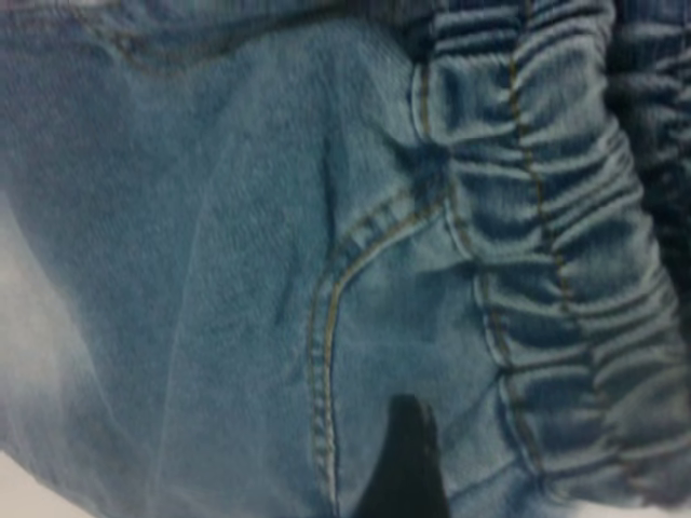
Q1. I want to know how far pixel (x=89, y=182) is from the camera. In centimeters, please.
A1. Approx. 26.7 centimeters.

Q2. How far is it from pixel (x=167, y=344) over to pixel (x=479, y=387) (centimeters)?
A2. Approx. 14.1 centimeters.

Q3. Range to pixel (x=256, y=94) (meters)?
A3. Approx. 0.192 meters.

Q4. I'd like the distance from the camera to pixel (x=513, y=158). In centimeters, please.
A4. Approx. 13.6 centimeters.

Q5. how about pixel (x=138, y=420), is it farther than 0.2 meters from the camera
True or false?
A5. True.

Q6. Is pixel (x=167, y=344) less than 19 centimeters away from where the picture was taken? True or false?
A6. False.

